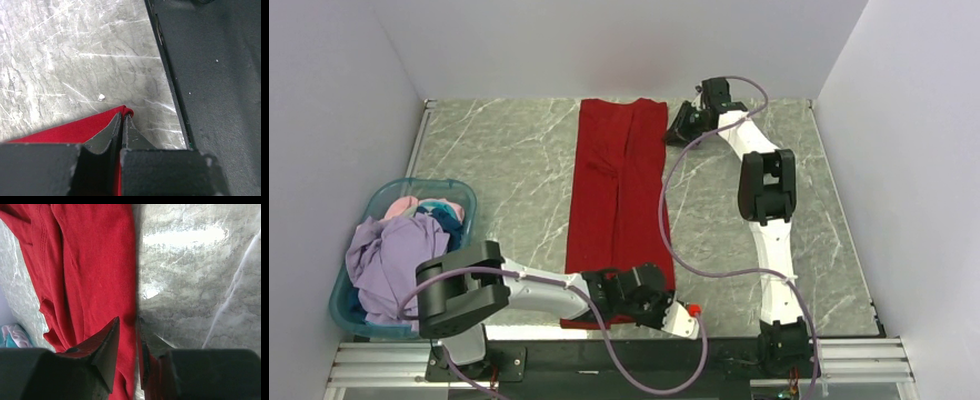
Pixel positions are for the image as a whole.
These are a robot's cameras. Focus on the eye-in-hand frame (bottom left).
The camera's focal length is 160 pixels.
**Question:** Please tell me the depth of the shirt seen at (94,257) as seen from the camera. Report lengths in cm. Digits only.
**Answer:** 15.1

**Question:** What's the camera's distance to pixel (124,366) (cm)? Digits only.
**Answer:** 17.7

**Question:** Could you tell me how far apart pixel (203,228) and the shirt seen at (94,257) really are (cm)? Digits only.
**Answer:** 9.8

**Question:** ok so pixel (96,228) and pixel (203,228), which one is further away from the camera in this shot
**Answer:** pixel (96,228)

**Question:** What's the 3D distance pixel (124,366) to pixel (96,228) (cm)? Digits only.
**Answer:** 14.2

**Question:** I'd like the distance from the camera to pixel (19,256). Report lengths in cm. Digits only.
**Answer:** 31.8

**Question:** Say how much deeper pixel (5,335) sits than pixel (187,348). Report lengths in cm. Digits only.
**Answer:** 46.6

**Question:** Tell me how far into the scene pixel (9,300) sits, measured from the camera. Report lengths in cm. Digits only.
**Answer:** 57.6

